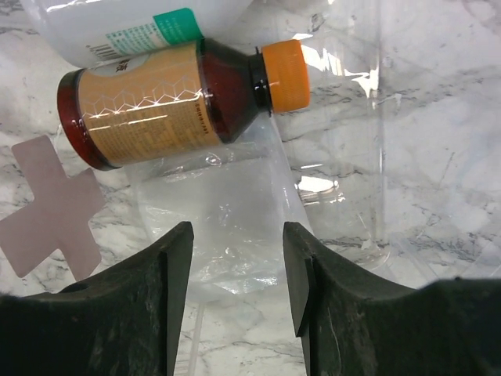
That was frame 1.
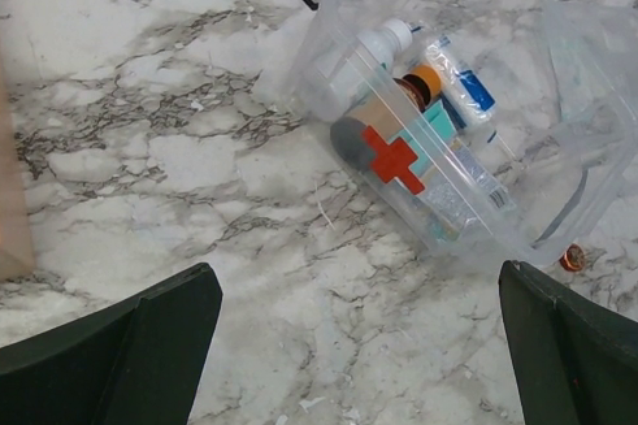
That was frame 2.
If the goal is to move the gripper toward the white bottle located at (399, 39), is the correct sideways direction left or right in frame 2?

Right.

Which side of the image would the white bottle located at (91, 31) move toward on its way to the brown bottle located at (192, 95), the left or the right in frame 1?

Right.

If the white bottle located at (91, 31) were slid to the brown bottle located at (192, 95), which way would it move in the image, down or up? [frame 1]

Down.

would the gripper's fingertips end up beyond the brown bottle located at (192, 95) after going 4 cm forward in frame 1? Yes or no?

Yes.

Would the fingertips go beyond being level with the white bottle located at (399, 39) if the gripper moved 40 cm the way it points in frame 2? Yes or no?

Yes.

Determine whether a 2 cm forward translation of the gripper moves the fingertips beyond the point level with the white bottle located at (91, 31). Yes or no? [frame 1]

No.

